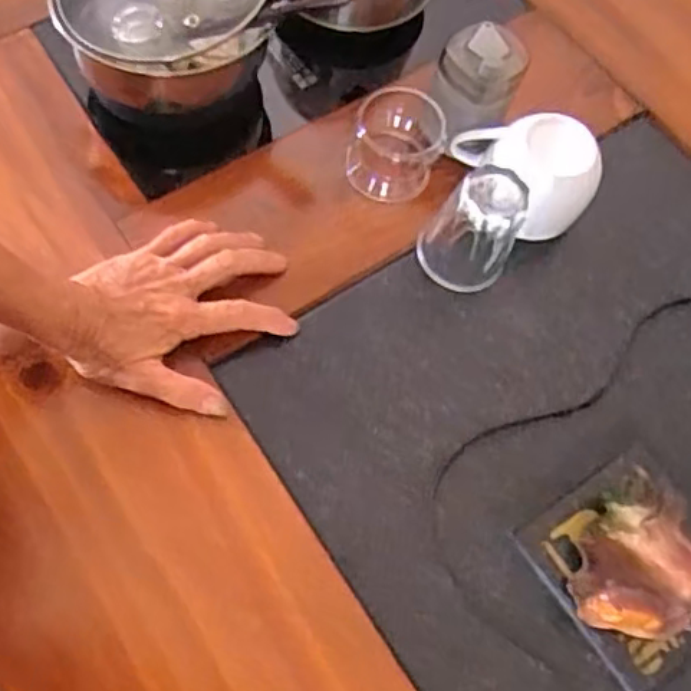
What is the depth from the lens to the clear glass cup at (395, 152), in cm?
60.6
